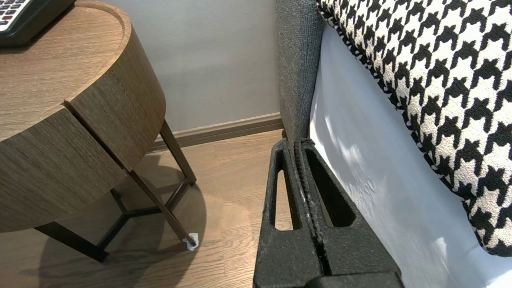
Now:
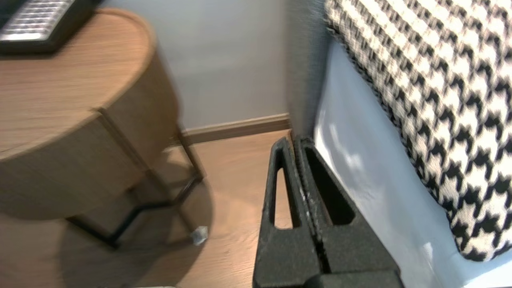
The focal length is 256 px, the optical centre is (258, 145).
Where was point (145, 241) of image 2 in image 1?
[133, 250]
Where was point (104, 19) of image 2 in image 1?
[81, 11]
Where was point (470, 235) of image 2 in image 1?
[495, 226]
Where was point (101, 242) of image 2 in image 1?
[86, 252]
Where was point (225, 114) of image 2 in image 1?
[216, 114]
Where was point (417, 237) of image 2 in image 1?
[427, 232]
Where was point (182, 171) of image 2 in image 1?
[172, 175]
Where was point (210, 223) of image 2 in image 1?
[202, 229]
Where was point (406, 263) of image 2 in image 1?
[415, 262]
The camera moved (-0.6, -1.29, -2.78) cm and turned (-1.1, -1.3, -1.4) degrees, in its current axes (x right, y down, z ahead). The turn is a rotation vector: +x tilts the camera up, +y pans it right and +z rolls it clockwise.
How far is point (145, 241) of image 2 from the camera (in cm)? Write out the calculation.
In image 1: (133, 250)
Lens distortion: small
Without the rotation = (133, 250) rotated by (1.1, 1.3, 1.4) degrees = (139, 240)
Shift in x = 139 - 145 = -6 px, too small to triangulate
Depth by eye ≈ 79.0 cm
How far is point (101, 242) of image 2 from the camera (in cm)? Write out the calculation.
In image 1: (86, 252)
Lens distortion: small
Without the rotation = (86, 252) rotated by (1.1, 1.3, 1.4) degrees = (93, 241)
Shift in x = 93 - 101 = -8 px, too small to triangulate
Depth by eye ≈ 74.1 cm
